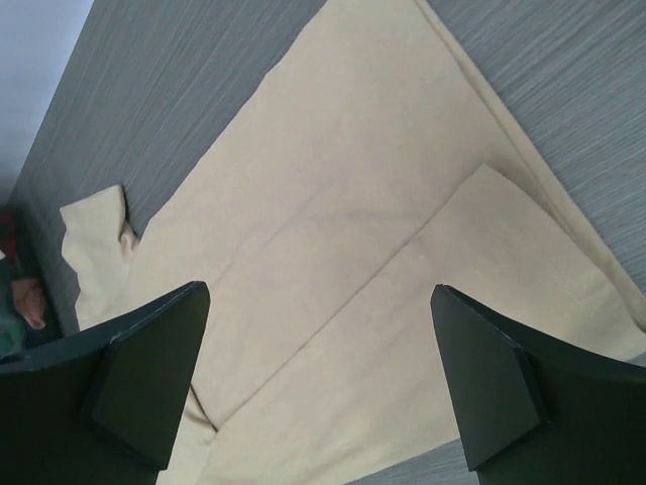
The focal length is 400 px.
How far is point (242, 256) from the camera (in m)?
0.386
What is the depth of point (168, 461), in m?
0.113
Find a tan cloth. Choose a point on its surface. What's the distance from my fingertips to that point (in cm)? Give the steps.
Where the fingertips would meet: at (317, 289), depth ~ 14.9 cm
Tan cloth: at (355, 140), depth ~ 30.1 cm
Forward = object depth - fingertip depth = 30.1 - 14.9 = 15.2 cm
Right of the fingertips ~ 2.7 cm
Down from the fingertips ~ -9.5 cm
Distance = sqrt(forward**2 + right**2 + down**2) = sqrt(15.2**2 + 2.7**2 + (-9.5)**2) = 18.1 cm
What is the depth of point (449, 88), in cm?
25.8
